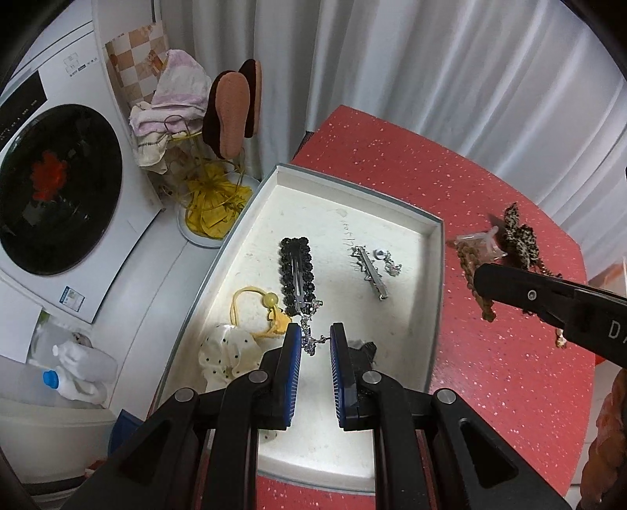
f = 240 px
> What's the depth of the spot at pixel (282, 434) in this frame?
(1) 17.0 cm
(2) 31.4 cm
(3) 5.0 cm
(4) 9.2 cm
1
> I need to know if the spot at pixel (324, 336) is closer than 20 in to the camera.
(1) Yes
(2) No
1
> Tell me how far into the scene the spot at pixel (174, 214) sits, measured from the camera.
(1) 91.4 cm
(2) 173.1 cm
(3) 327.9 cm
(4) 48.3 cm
1
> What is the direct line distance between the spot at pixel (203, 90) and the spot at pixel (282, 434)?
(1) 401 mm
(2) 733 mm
2
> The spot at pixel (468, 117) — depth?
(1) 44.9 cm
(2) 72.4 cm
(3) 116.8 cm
1
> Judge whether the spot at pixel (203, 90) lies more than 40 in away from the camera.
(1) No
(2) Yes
1
